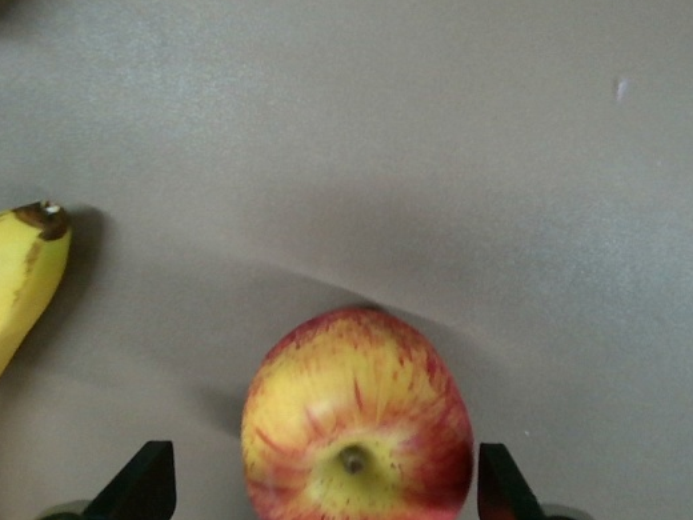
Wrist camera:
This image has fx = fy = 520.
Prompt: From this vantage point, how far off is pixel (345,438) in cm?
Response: 13.5 centimeters

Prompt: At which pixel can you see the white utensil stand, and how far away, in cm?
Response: Not in frame

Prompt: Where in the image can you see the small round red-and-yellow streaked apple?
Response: (357,455)

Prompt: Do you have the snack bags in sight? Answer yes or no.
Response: No

